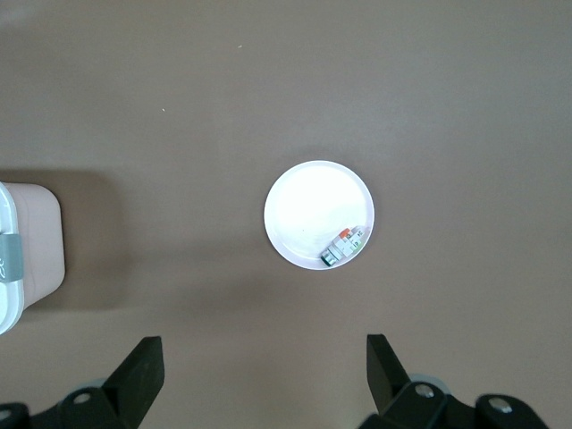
If the right half of the photo were blacked out, could you still see the part of the white rounded rectangular box seen at (32, 268)?
yes

If arms enter from the left and right edges of the photo and the nearer arm always does the grasp, should the right arm take the white rounded rectangular box seen at (32, 268)?
no

